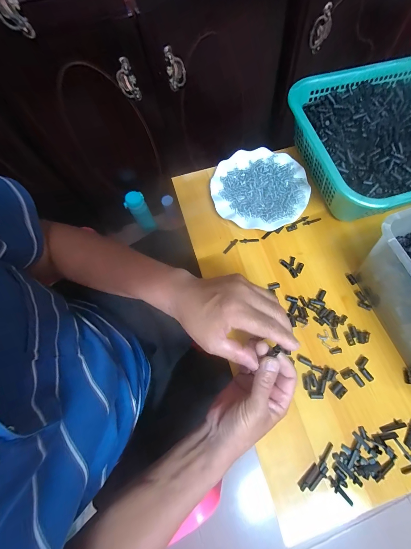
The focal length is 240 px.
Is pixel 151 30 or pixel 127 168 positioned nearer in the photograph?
pixel 151 30

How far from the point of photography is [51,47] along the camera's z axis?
47.7 centimetres

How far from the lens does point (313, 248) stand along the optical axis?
1.395 feet

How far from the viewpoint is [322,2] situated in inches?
19.19

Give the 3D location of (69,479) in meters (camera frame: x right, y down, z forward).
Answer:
(-0.125, 0.192, 0.241)

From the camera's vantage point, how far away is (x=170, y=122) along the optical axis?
803 millimetres

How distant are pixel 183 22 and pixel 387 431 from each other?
807mm

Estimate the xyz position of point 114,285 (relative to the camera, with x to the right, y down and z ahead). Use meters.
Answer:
(-0.113, 0.015, 0.320)

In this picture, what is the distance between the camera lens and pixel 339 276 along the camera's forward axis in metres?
0.402

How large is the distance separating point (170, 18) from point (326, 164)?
16.99 inches

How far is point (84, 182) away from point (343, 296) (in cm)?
88.1

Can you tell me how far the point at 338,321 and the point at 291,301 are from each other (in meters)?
0.080

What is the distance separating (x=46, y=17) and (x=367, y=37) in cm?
71.5

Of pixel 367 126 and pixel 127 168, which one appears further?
pixel 127 168

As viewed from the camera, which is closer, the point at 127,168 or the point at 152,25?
the point at 152,25

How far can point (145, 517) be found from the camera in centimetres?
27.4

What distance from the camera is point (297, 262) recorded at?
410mm

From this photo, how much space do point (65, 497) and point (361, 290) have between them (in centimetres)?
45.2

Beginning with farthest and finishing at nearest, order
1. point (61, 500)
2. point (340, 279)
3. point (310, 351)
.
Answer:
point (340, 279), point (310, 351), point (61, 500)

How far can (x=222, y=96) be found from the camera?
2.500 feet

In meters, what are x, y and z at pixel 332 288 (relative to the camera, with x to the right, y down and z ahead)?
(0.220, 0.025, 0.394)

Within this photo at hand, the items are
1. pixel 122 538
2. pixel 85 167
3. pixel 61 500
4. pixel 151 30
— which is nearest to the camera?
pixel 61 500

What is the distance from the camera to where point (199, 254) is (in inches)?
17.23
